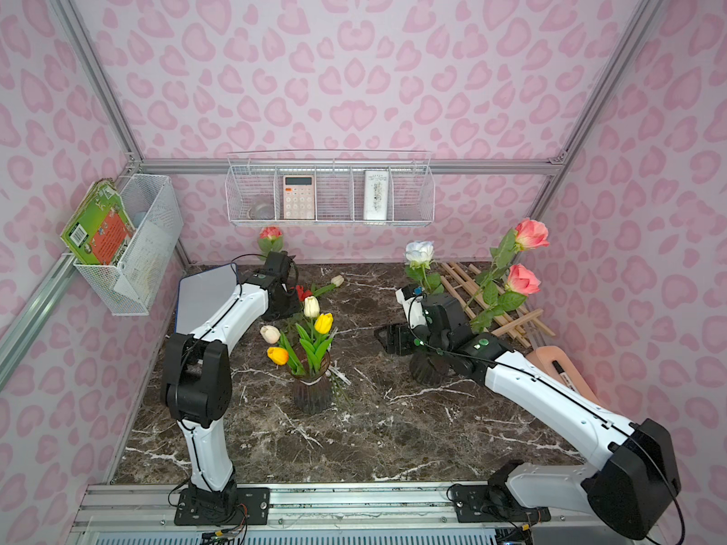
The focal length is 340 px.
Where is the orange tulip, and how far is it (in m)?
(279, 356), 0.648 m
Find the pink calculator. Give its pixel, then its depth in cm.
(299, 200), 95.7 cm
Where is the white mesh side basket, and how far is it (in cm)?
(129, 286), 73.7 cm
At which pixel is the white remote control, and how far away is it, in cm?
(376, 182), 93.4 cm
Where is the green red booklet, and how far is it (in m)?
(99, 231), 0.728 m
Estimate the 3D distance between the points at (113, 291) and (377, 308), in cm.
73.2
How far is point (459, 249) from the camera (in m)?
1.227
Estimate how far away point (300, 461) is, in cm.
81.4
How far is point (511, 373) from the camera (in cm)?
52.2
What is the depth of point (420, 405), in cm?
89.9
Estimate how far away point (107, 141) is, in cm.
85.9
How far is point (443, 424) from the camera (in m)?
0.865
